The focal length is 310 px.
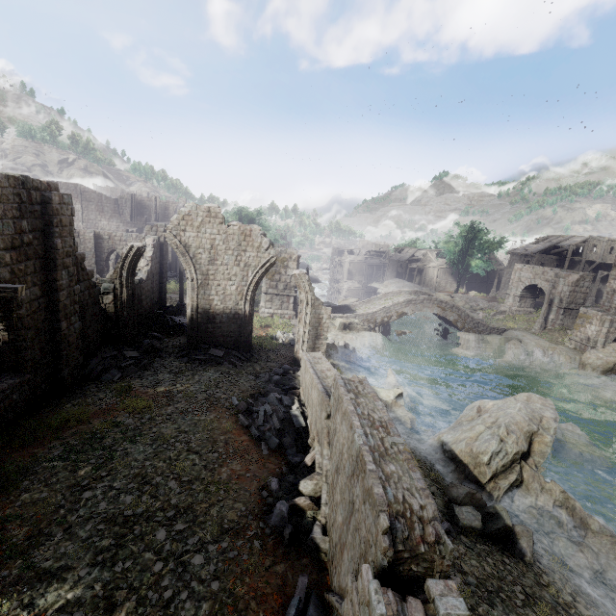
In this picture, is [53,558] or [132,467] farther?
[132,467]

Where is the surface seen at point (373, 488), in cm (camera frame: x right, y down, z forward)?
(89, 244, 416)

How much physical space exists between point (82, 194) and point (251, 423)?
184 ft

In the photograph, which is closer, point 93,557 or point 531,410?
point 93,557

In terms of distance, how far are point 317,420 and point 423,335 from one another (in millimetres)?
29112

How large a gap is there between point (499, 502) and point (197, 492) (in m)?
9.58

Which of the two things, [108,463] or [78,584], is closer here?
[78,584]

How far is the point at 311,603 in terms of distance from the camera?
502cm

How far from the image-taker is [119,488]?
7.13 meters

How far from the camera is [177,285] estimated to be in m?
36.5

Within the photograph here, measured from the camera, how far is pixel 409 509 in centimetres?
404

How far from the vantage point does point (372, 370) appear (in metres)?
22.9

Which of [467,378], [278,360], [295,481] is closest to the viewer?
[295,481]

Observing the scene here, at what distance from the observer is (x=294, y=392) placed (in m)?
12.8

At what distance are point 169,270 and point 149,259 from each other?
98.9ft

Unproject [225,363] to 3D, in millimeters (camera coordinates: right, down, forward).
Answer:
(-4137, 2782, 15484)

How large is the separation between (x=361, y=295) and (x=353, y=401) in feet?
205

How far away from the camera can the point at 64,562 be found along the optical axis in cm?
545

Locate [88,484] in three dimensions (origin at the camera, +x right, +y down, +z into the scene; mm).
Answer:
(-5135, 4124, 7191)

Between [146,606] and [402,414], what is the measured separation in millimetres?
12597

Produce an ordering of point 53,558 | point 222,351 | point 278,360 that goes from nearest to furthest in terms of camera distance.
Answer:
point 53,558 < point 222,351 < point 278,360

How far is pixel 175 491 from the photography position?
720 cm

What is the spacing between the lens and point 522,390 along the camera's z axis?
23000 mm
